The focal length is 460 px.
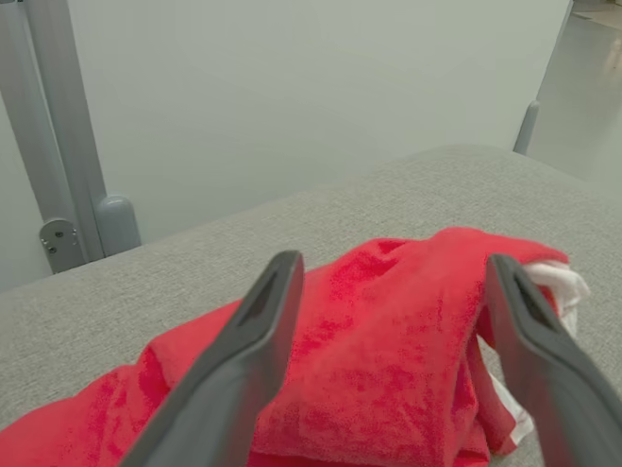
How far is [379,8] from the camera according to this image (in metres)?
0.675

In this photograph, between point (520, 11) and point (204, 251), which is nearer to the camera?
point (204, 251)

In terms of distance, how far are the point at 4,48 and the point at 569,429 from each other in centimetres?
54.5

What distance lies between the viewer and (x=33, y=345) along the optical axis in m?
0.270

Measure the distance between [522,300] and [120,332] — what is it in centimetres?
24.9

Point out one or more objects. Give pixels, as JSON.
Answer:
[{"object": "garment", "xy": [375, 362]}]

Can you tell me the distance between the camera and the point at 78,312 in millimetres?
296

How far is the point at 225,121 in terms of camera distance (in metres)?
0.633

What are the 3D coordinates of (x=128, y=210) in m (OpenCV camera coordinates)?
(-0.227, -0.029, 0.618)

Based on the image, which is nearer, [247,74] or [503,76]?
[247,74]

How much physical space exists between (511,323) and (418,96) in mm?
796

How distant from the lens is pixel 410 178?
0.483 meters

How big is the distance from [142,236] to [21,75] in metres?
0.238

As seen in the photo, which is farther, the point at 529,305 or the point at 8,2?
the point at 8,2

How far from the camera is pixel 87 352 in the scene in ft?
0.866

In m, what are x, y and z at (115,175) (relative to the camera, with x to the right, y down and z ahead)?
(-0.232, -0.070, 0.589)

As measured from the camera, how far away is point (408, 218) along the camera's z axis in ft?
1.348

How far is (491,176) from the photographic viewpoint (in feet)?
1.651
